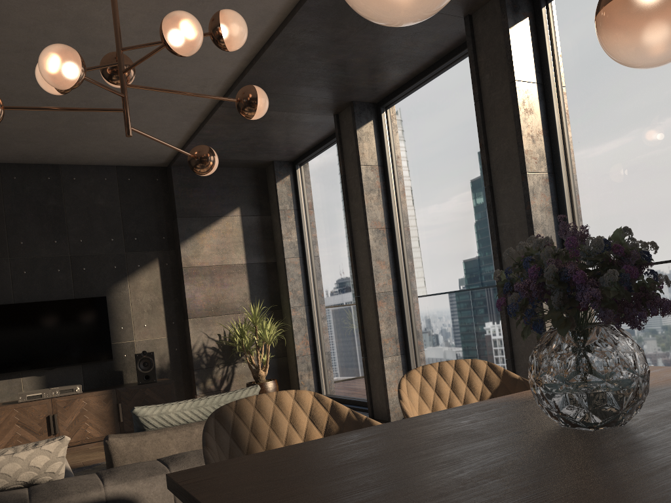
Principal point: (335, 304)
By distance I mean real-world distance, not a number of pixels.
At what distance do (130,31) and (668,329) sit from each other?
3.82m

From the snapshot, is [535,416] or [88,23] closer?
[535,416]

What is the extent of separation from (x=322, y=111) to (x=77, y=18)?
245 centimetres

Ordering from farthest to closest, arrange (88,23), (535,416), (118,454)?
1. (88,23)
2. (118,454)
3. (535,416)

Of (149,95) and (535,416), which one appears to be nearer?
(535,416)

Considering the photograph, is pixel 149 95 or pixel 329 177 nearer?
pixel 149 95

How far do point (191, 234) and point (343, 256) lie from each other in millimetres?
1871

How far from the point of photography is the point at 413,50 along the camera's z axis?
4468 millimetres

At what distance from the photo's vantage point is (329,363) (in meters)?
6.90

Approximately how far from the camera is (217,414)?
1.57 m

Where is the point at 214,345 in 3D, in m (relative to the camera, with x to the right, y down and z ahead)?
(-1.44, 0.49, 6.87)

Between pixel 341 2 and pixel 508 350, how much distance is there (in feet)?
8.30

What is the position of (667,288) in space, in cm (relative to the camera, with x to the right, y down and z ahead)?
(188, -9, 327)

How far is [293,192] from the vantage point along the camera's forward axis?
7.16 m

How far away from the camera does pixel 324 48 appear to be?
4.28 m

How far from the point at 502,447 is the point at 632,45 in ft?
3.03

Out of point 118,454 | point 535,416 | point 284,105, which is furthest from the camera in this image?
point 284,105

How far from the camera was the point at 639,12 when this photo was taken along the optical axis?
122cm

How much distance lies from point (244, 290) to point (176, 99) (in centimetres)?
264

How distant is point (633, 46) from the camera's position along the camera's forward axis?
127 cm

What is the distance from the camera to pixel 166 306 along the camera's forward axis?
22.4 ft

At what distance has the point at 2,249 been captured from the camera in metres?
6.06

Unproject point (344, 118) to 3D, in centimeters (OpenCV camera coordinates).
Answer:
(9, -180, 560)
